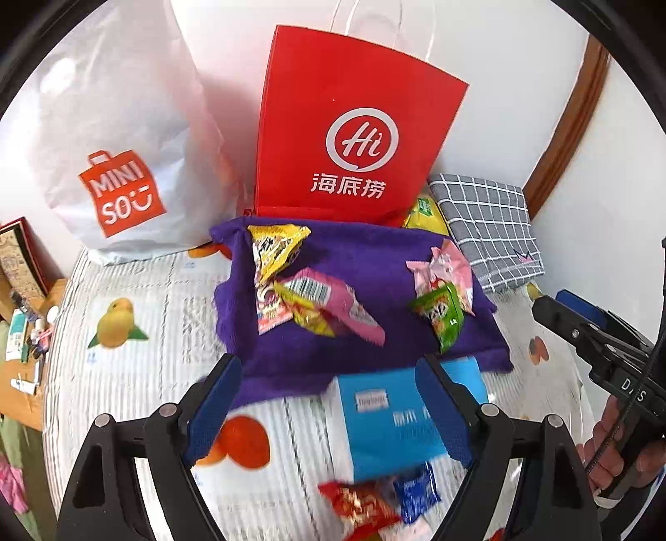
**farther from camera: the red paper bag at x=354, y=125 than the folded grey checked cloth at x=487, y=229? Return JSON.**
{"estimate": false}

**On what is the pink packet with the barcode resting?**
On the purple cloth.

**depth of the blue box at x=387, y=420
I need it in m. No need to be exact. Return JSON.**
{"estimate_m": 0.17}

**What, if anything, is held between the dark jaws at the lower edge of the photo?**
Nothing; the jaws are open.

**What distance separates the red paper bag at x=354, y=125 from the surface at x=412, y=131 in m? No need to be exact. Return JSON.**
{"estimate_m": 0.07}

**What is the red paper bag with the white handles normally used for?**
It is normally used for carrying purchased goods.

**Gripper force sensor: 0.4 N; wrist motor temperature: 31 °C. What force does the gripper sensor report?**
The gripper force sensor reports 0.4 N.

